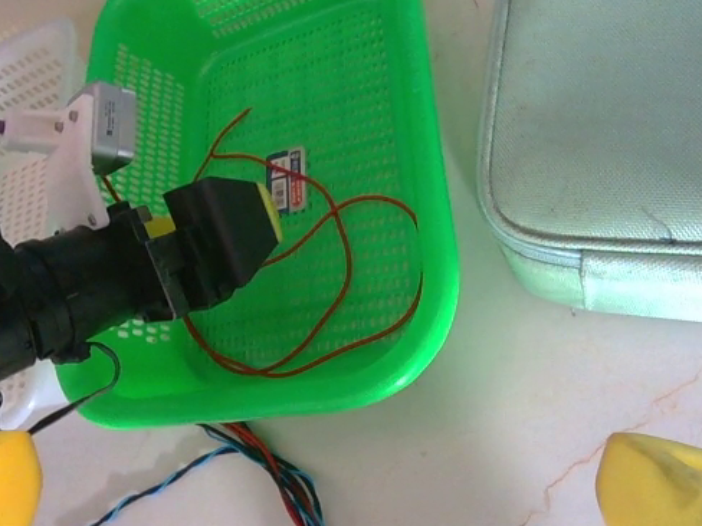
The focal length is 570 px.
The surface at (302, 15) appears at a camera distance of 48 centimetres.
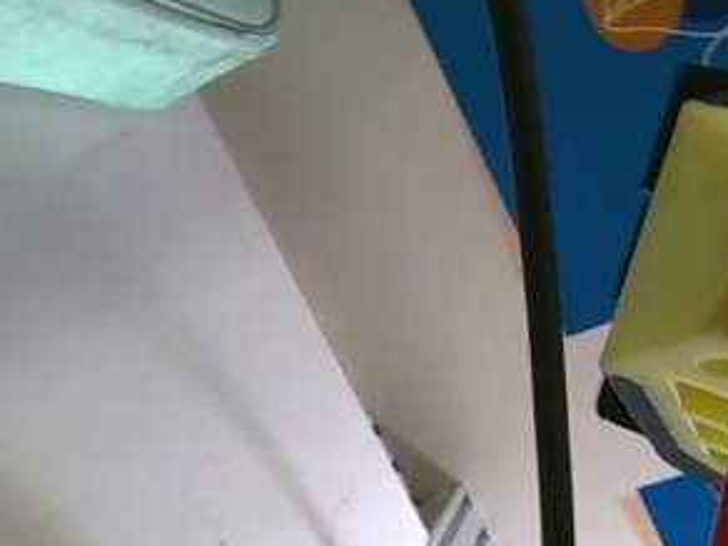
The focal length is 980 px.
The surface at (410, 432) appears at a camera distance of 74 centimetres.
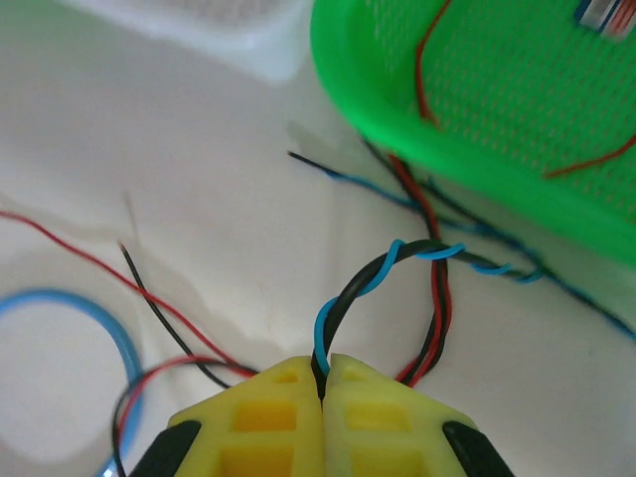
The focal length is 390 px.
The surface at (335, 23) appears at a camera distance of 18 centimetres.
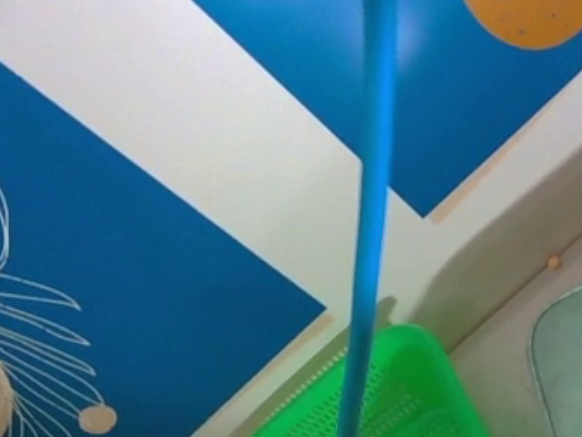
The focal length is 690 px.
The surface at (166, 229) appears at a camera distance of 58 centimetres.
